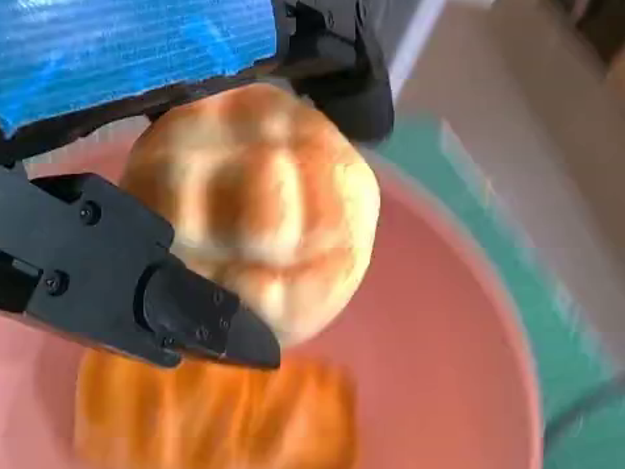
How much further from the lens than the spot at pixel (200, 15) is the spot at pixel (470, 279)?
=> 14.5 cm.
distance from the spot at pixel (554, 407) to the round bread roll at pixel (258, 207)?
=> 25.7 cm.
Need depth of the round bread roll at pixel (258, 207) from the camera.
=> 11.8 cm.
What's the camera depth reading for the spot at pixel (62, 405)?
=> 17.1 cm.
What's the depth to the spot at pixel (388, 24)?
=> 125.3 cm.
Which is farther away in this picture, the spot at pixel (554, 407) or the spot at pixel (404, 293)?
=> The spot at pixel (554, 407).
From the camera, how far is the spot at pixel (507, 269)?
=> 36.6 cm.
